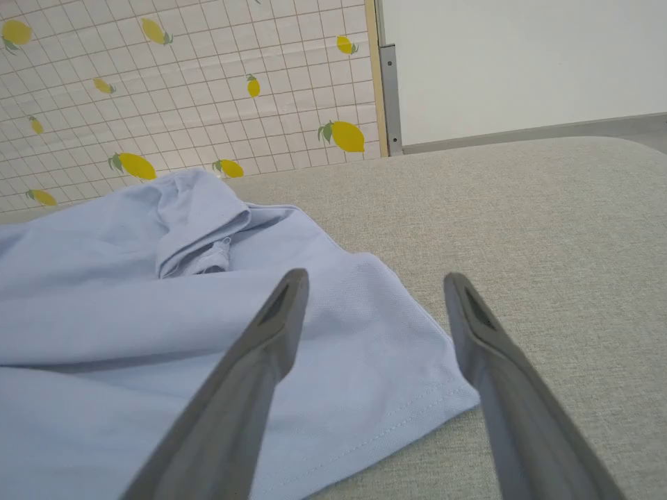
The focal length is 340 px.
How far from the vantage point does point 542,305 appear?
0.205 m

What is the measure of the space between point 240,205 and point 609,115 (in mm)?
1241

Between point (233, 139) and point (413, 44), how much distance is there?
545 millimetres

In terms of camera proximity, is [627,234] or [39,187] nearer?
[627,234]

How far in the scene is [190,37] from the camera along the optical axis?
2.528 ft

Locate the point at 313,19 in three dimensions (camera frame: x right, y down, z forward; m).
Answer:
(-0.043, -0.500, 0.737)

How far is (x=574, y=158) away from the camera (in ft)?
1.140

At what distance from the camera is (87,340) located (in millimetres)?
220

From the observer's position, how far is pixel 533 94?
95.8cm

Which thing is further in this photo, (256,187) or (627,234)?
(256,187)

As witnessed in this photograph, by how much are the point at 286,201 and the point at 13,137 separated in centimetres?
101.4

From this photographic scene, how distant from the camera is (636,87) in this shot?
928 mm

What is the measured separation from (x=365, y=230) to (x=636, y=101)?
1202mm

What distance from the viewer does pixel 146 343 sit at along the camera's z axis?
215 millimetres

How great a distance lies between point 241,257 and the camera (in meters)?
0.273

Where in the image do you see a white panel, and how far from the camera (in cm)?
(542, 63), 90.5 cm

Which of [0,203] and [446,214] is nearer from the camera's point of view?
[446,214]

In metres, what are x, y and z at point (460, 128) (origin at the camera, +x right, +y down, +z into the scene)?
(0.397, -0.380, 1.038)
